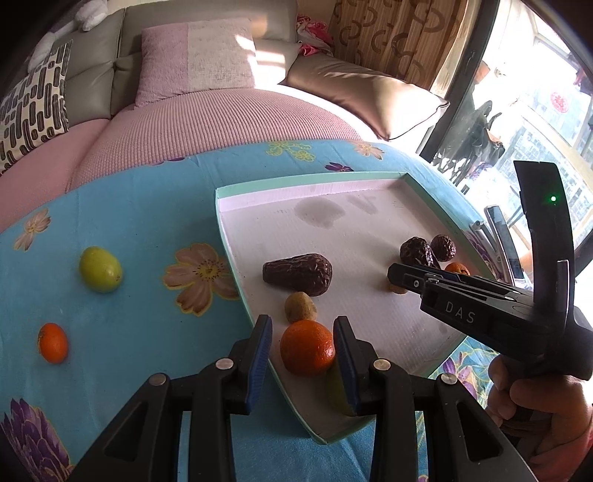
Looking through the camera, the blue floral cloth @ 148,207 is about 22 centimeters away.
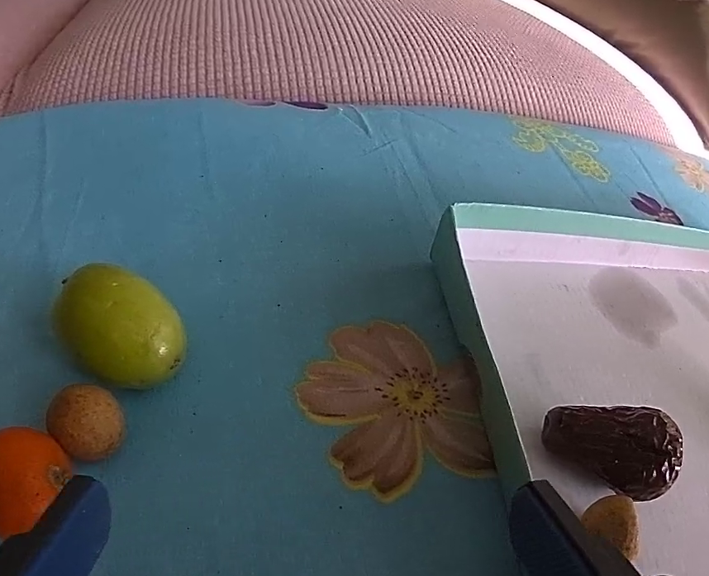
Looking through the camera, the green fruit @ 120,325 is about 15 centimeters away.
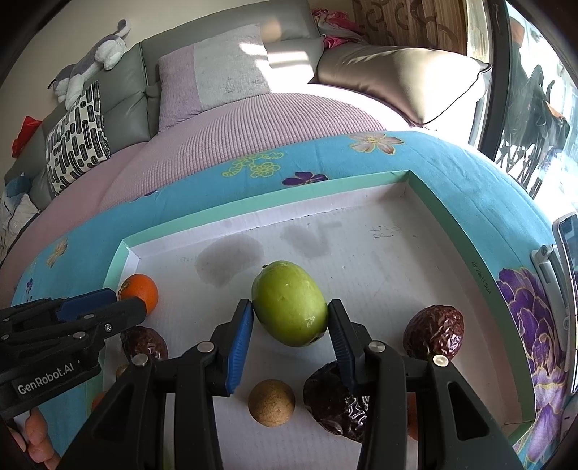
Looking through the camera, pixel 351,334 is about 8 centimeters away.
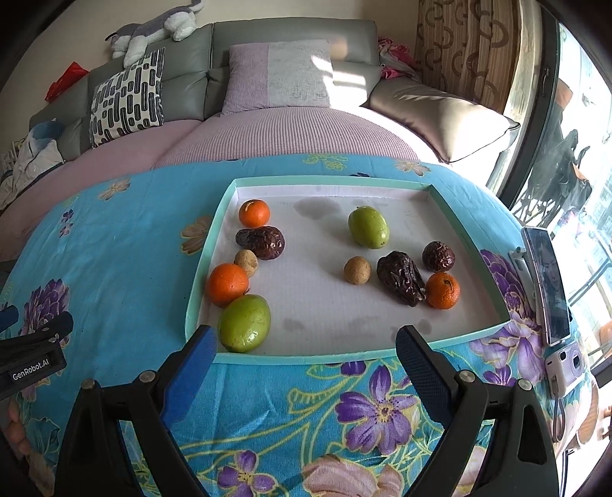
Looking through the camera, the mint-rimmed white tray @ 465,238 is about 24 centimeters away.
